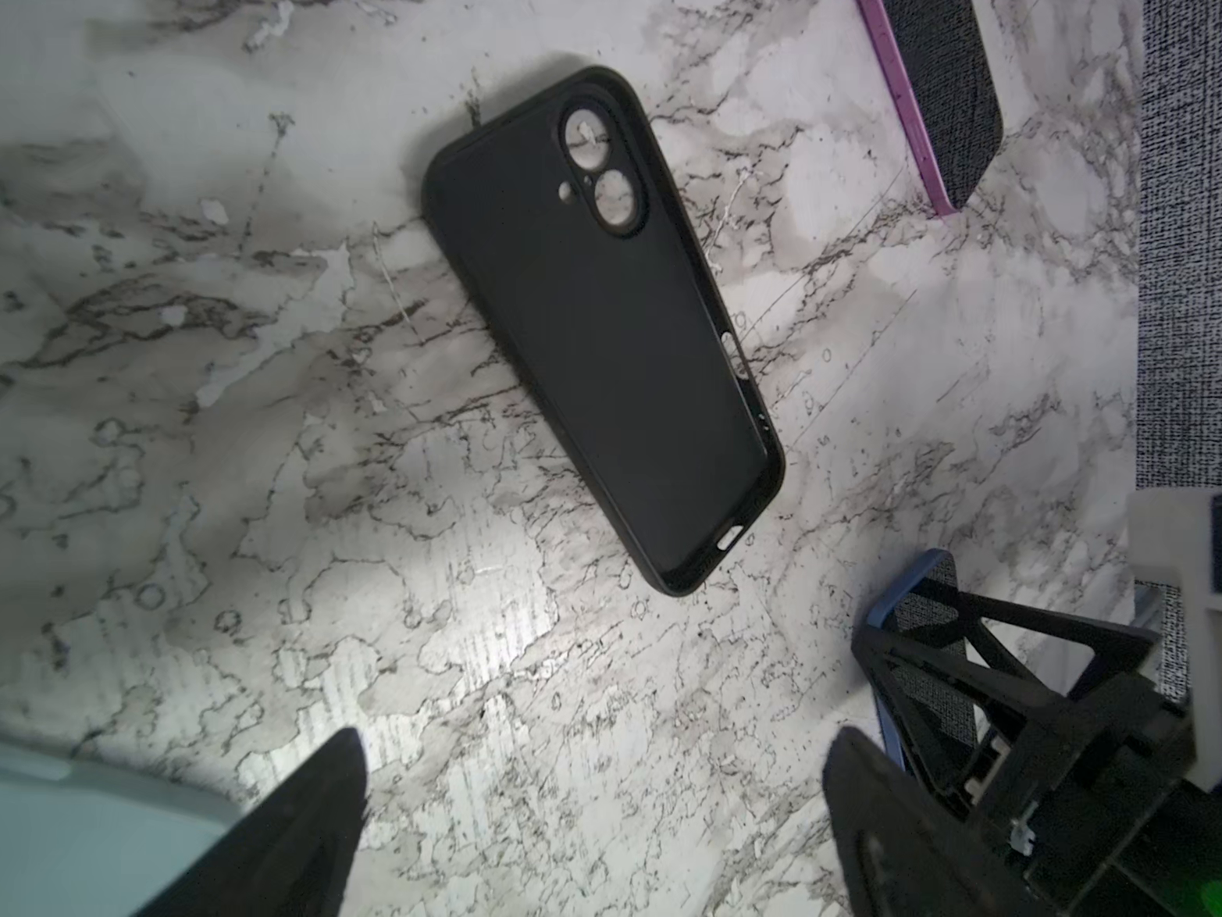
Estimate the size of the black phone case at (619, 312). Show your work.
Actual size ≈ 15.6 cm
Edge pixels: (505, 114), (746, 530)
Apparent size = √((746 - 505)² + (530 - 114)²) = 481 px
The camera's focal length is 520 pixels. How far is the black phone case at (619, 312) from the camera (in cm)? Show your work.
Depth = focal length · actual size / apparent size = 520 · 15.6 / 481 = 16.9 cm
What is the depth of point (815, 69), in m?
0.21
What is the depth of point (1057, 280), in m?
0.34
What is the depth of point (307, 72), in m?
0.13
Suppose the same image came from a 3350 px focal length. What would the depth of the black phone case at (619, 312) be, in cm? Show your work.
Depth = focal length · actual size / apparent size = 3350 · 15.6 / 481 = 108.6 cm
